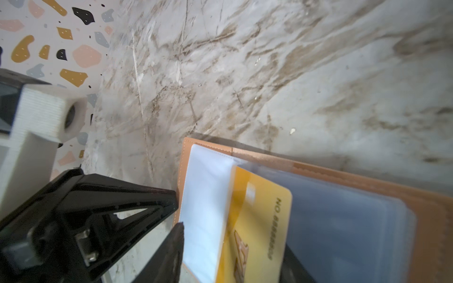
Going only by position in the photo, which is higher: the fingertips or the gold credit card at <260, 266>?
The fingertips.
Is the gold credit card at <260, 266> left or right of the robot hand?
Right.
